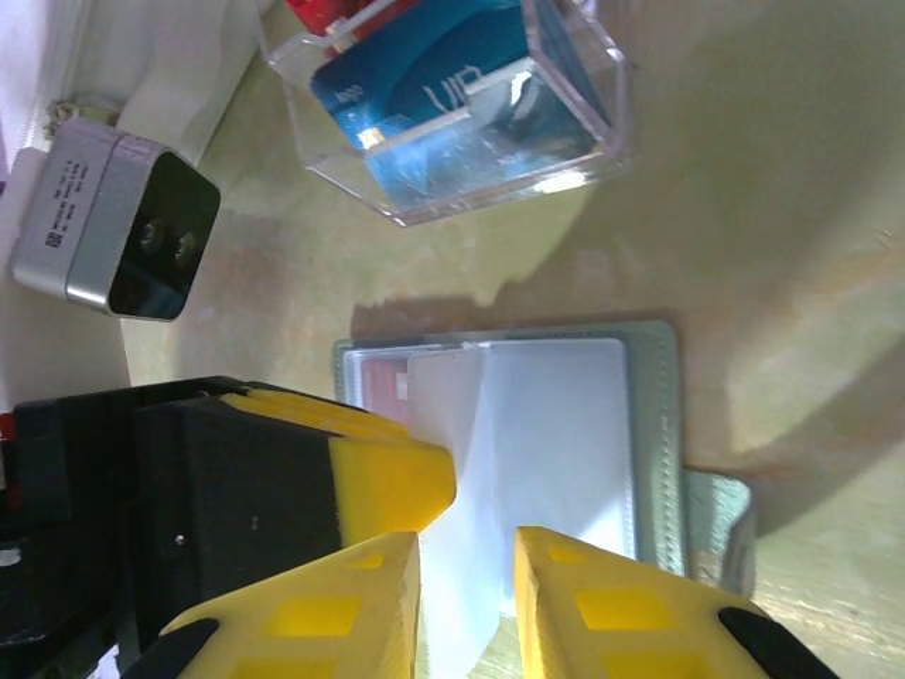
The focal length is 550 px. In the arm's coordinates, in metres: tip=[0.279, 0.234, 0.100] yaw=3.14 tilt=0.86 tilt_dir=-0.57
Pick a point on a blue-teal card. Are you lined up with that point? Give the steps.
Blue-teal card: at (439, 98)
Spot straight below the gripper: (678, 463)
Gap right in the image ≈ -0.055 m
Gap up in the image ≈ 0.109 m
Image right, in the arm's axes = (cos(yaw), sin(yaw)) = (cos(3.14), sin(3.14)) = (-1.000, 0.002)
Image up, in the arm's axes = (-sin(yaw), cos(yaw)) = (-0.002, -1.000)
Move = gap right × image right + gap up × image up = -0.055 × (-1.000, 0.002) + 0.109 × (-0.002, -1.000) = (0.055, -0.109) m
New position = tip + move = (0.279, 0.234) + (0.055, -0.109) = (0.334, 0.125) m
Length of the move = √(0.055² + (-0.109)²) = 0.122 m
Lined up (within 0.02 m)? 0.122 ≥ 0.02, so no
